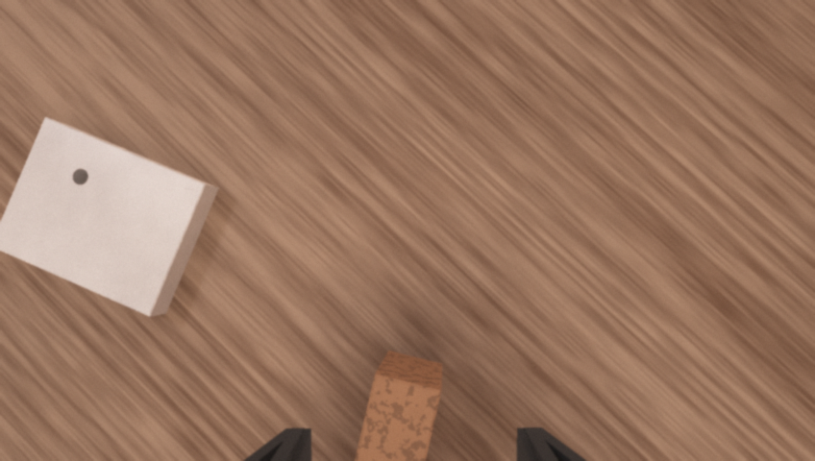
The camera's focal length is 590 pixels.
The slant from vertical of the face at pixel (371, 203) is 90 degrees.
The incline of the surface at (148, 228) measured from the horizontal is 0 degrees.
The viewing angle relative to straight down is 4 degrees.
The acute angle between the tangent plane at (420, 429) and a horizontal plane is 0 degrees.
